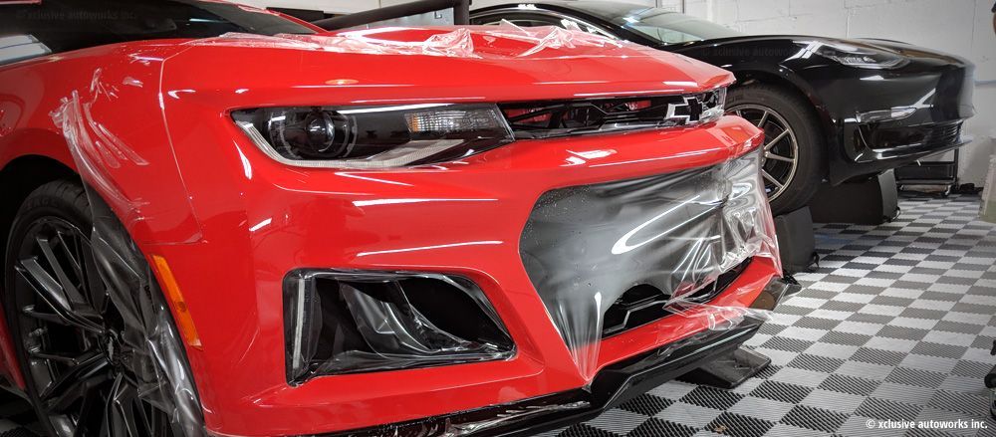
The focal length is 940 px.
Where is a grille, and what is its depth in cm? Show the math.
Location: (640, 245)
Edges: (533, 283), (764, 199)
Span in pixels = √((764 − 533)² + (283 − 199)²) = 246 px
True span ≈ 52.2 cm
Depth = focal length × true span / span in pixels = 940 × 52.2 / 246 = 199.5 cm
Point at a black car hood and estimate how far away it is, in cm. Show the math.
Location: (846, 41)
Edges: (657, 47), (968, 62)
Span in pixels = √((968 − 657)² + (62 − 47)²) = 311 px
True span ≈ 131.5 cm
Depth = focal length × true span / span in pixels = 940 × 131.5 / 311 = 397.5 cm
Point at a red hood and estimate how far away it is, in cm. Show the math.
Location: (430, 66)
Edges: (167, 66), (729, 74)
Span in pixels = √((729 − 167)² + (74 − 66)²) = 562 px
True span ≈ 109.3 cm
Depth = focal length × true span / span in pixels = 940 × 109.3 / 562 = 182.8 cm
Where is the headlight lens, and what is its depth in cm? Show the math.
Location: (373, 133)
Edges: (246, 133), (511, 133)
Span in pixels = 511 − 246 = 265 px
True span ≈ 47.8 cm
Depth = focal length × true span / span in pixels = 940 × 47.8 / 265 = 169.6 cm
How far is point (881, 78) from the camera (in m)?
3.726
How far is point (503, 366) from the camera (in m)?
1.750
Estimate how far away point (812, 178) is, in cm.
379.9
